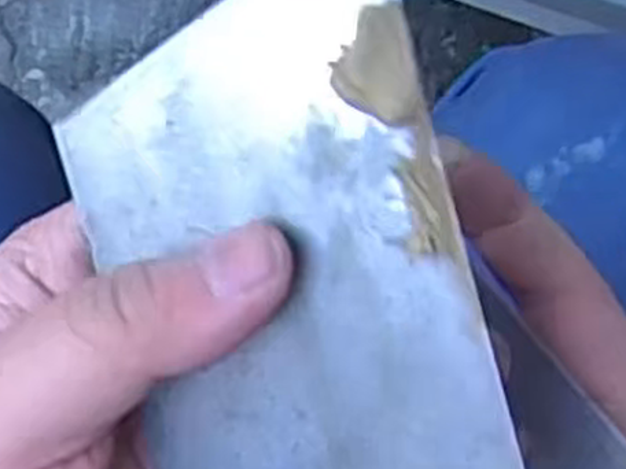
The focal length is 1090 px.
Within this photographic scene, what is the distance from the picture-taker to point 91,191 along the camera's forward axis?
21.6cm

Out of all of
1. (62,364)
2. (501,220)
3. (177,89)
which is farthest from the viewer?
(501,220)

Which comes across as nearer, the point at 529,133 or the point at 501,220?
the point at 501,220

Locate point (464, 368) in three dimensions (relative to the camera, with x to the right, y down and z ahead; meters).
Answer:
(0.027, 0.024, 0.195)

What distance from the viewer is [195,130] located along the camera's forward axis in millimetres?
208

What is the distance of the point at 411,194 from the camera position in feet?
0.627

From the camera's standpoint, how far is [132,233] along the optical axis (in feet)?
0.702

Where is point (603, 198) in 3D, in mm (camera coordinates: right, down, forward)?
(90, -11, 342)

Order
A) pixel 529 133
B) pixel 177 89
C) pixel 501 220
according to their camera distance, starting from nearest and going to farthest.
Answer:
1. pixel 177 89
2. pixel 501 220
3. pixel 529 133

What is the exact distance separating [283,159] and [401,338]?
3.9 centimetres

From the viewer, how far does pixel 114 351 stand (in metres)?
0.188

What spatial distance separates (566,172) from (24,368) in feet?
0.688

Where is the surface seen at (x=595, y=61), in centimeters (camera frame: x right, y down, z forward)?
(9.4, -5.8, 36.7)

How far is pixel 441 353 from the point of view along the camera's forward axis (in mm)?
196

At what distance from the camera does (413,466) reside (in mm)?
202

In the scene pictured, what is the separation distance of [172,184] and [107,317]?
0.108ft

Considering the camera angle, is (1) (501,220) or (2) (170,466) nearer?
(2) (170,466)

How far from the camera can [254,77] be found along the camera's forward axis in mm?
202

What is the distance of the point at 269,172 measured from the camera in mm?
203

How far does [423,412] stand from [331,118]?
5.6 cm

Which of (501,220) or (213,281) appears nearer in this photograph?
(213,281)

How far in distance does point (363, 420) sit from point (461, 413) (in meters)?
0.019
